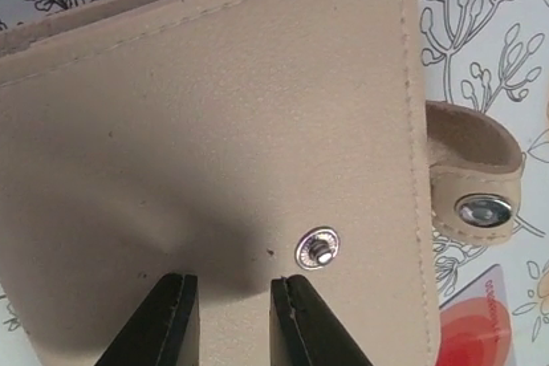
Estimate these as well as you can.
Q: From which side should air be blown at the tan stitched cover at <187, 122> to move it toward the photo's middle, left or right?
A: Left.
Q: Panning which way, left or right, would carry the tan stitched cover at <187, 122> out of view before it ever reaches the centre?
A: Right.
